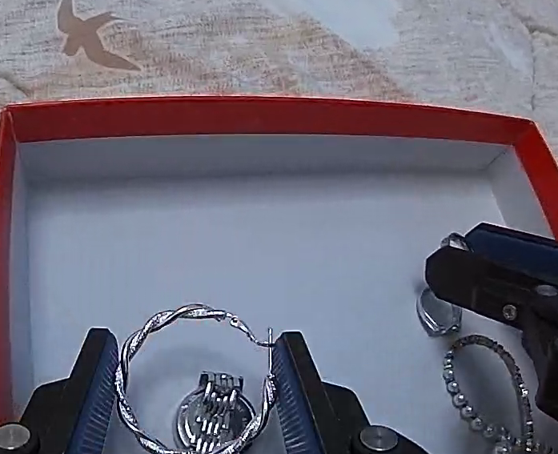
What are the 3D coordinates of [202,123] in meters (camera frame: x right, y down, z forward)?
(-0.023, -0.031, 0.145)

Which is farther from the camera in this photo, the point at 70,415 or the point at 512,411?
the point at 512,411

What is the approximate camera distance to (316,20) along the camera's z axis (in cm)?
22.9

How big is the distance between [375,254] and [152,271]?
7.9cm

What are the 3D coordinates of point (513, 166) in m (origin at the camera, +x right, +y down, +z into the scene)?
(0.107, -0.026, 0.205)

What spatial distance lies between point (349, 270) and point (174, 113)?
0.08 m

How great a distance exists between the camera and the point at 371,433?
8.2 cm

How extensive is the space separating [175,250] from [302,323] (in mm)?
46

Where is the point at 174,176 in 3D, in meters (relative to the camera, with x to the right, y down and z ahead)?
(-0.034, -0.017, 0.160)

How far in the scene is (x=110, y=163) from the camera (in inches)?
5.72

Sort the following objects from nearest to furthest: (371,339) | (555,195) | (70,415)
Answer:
(70,415), (371,339), (555,195)

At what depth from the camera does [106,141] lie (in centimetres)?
13.7

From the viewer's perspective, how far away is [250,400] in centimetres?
13.5

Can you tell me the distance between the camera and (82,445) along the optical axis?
78mm

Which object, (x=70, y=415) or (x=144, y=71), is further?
(x=144, y=71)

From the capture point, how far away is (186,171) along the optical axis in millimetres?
159

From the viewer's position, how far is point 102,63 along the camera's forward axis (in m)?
0.18

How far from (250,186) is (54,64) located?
0.297 feet

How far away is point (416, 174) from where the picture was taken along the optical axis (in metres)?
0.20

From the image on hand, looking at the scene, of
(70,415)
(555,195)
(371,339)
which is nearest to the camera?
(70,415)

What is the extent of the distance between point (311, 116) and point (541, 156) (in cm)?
11.0

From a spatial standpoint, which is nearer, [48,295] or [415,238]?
[48,295]

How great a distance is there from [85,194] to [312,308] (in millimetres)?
82
